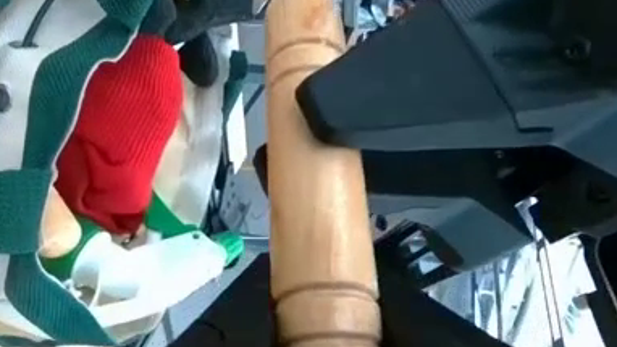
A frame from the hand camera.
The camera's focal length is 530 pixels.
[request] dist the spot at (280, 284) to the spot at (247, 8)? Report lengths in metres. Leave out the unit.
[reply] 0.207
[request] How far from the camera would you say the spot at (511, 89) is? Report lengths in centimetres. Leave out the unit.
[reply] 10.0
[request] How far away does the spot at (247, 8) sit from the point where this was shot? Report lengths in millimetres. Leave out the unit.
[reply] 261
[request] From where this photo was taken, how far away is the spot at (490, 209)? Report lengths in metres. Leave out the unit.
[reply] 0.135
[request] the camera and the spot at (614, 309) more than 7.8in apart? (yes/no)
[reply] no
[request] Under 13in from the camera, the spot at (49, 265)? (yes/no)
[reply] yes
